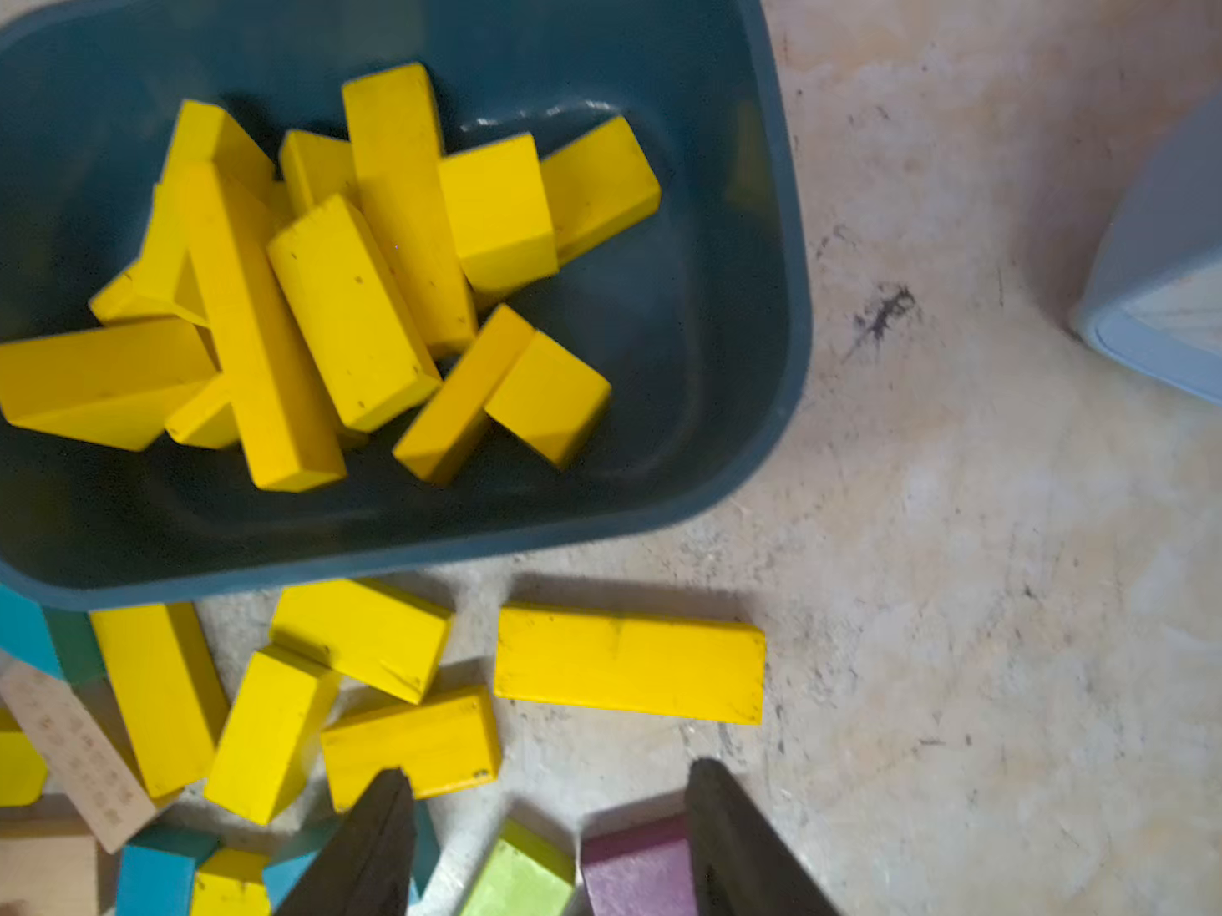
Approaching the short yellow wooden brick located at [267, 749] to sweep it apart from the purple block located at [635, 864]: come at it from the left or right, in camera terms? right
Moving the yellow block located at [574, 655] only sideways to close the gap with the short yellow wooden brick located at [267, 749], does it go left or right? left
